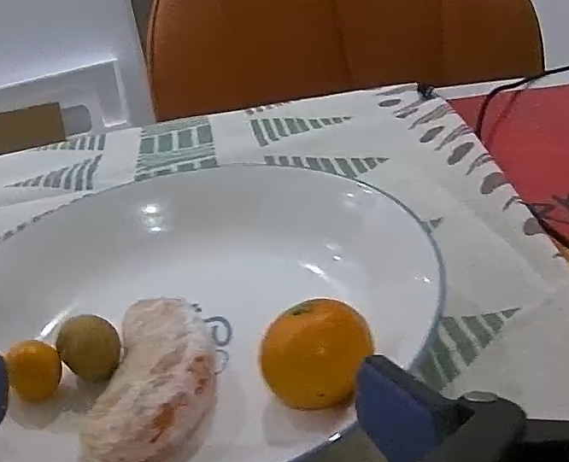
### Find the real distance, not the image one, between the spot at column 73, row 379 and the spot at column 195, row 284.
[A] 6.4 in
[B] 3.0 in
B

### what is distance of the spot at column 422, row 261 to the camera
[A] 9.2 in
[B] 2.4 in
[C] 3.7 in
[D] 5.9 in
A

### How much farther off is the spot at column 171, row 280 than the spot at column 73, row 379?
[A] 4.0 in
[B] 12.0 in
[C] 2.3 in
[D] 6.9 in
C

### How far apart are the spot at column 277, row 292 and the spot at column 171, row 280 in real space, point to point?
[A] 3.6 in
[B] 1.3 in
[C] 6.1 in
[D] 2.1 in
D

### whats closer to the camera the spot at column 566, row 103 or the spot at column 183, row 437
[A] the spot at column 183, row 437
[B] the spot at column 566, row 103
A

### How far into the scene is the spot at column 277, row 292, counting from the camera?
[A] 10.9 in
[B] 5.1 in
A

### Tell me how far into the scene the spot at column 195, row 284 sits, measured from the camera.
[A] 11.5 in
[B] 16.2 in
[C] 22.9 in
A

